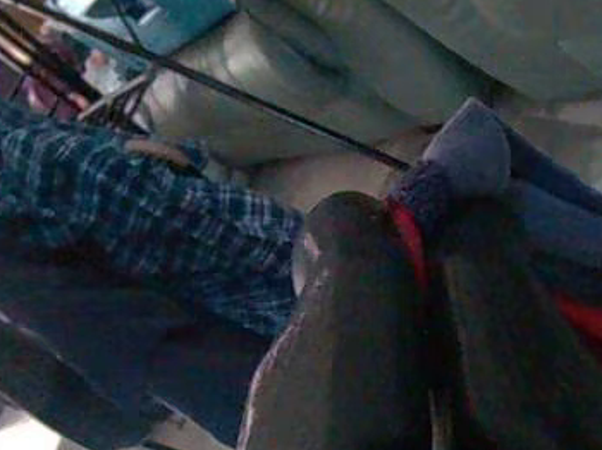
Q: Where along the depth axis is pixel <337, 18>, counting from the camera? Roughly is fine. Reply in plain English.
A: About 96 cm.
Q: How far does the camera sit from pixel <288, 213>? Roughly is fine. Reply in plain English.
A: 45 cm.
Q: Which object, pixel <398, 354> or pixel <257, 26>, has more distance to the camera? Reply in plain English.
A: Pixel <257, 26> is the farther one.
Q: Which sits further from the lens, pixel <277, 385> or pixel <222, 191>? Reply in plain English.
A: That would be pixel <222, 191>.
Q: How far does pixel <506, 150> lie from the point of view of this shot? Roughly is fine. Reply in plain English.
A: The depth is 9 cm.
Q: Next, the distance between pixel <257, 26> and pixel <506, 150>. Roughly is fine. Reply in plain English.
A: 98 cm
